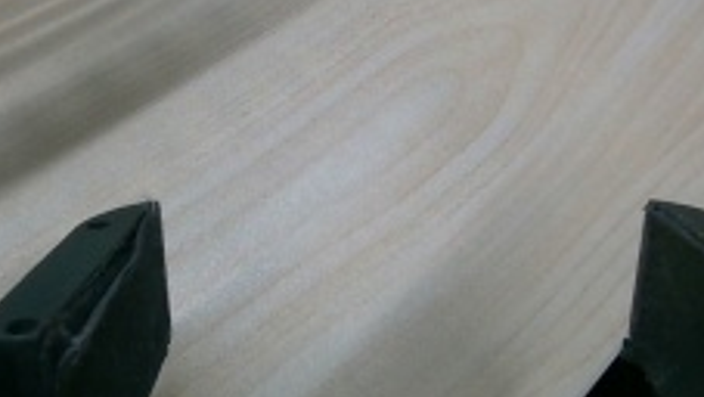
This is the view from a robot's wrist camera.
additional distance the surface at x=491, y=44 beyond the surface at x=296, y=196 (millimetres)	26
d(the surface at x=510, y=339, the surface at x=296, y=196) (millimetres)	47
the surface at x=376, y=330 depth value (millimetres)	116
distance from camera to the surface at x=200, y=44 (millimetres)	141
